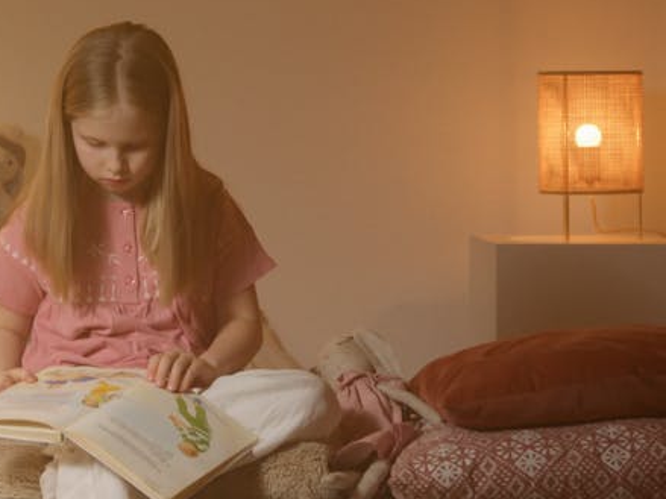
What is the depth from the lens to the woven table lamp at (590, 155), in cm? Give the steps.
Opposite edges: (565, 71), (567, 239)
Physical size across the line of sight ~ 30.8 cm
Apparent size = sqrt((567 - 565)**2 + (239 - 71)**2) = 168 px
Focal length ~ 1940 px
Depth = focal length * physical size / apparent size = 1940 * 30.8 / 168 = 355.7 cm
